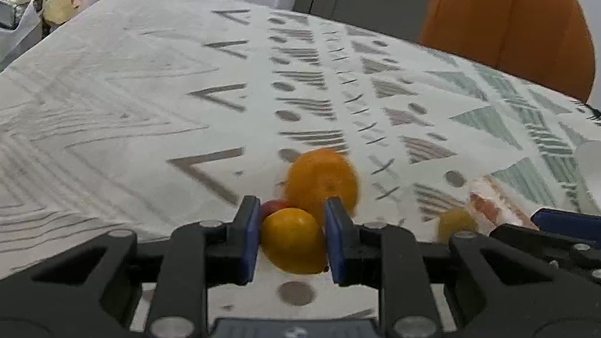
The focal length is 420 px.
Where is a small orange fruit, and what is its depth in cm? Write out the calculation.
Location: (293, 242)
Endpoints: (293, 208), (293, 273)
Apparent size = 273 - 208 = 65 px
True size ≈ 2.1 cm
Depth = focal length * true size / apparent size = 420 * 2.1 / 65 = 13.6 cm
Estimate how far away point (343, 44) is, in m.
0.452
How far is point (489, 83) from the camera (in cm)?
48.1
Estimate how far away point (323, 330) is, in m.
0.059
